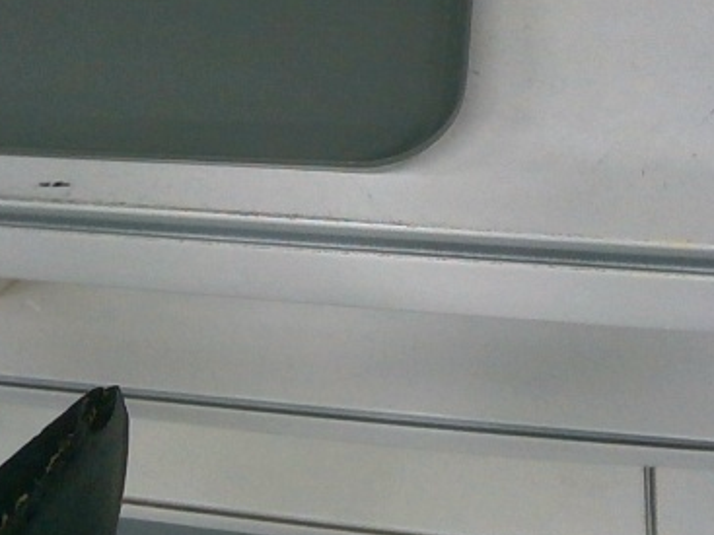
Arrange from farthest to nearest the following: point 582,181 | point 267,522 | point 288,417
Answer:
point 267,522
point 288,417
point 582,181

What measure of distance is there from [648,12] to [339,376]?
0.335 m

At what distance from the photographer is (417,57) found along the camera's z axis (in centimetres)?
28.5

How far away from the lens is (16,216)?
0.281 metres

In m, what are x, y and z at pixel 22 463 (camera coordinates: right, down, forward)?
(-0.035, 0.021, 0.082)

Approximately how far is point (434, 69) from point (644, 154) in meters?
0.080

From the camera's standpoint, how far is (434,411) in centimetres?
53.6

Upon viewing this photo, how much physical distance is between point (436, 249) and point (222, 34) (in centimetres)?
12.3

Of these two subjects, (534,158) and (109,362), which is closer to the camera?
(534,158)

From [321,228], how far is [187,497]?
589 millimetres

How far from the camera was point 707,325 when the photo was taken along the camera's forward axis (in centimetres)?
25.7

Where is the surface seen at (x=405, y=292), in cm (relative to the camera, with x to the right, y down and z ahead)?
(1.6, 0.8, 26.5)

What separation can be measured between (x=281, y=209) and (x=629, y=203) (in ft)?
0.381

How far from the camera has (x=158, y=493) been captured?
2.565 ft

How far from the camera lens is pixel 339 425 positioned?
545mm

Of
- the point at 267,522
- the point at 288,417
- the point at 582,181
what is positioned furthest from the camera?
the point at 267,522

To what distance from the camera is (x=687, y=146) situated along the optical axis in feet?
0.860

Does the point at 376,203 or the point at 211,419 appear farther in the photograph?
the point at 211,419

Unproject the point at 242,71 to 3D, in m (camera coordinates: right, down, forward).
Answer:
(-0.043, -0.075, 0.292)

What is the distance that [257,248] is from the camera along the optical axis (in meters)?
0.262

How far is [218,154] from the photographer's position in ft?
0.906

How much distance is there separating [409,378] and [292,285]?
288 millimetres
